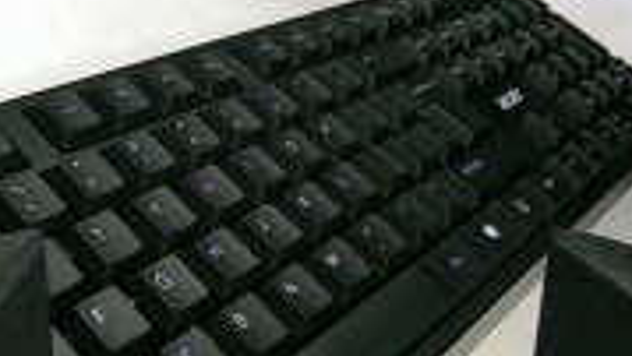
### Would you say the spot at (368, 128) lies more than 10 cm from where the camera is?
Yes.

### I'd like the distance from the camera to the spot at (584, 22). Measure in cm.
47.7 cm.

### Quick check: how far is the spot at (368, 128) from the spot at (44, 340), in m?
0.179 m.

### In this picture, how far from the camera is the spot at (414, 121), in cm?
28.5 cm.

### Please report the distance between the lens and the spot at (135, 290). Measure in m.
0.177 m.

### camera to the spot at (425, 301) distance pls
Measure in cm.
21.5 cm.

